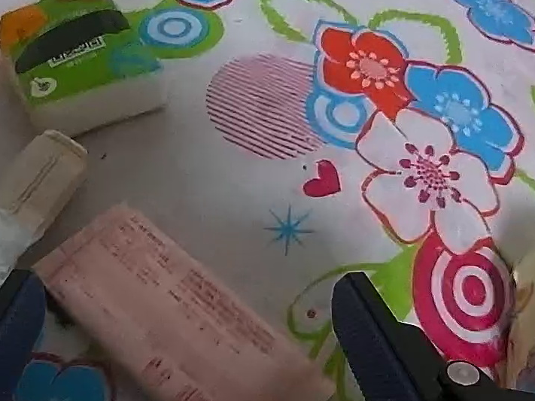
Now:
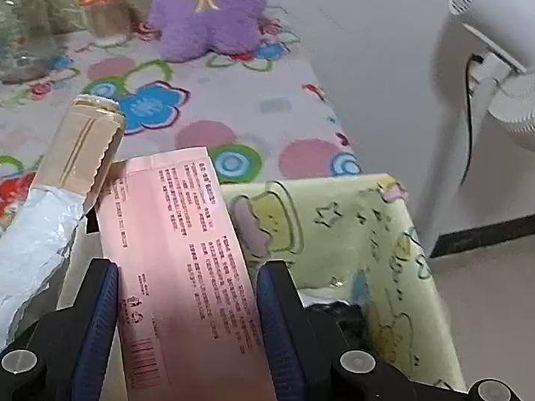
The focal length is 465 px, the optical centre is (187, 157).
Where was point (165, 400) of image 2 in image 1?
moved
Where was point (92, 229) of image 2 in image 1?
out of view
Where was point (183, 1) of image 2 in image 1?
out of view
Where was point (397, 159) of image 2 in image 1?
out of view
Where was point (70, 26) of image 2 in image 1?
out of view
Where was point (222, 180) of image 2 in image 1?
out of view
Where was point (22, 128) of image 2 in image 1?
out of view
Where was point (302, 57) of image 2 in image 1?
out of view
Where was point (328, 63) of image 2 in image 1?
out of view
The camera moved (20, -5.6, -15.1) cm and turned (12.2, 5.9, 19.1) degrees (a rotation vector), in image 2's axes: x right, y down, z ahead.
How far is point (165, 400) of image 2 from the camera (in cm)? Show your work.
Same point in image 1: it moved, so can't triangulate
Depth ≈ 10.7 cm
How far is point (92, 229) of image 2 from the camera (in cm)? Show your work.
Same point in image 1: out of view, so can't triangulate
Depth ≈ 13.9 cm
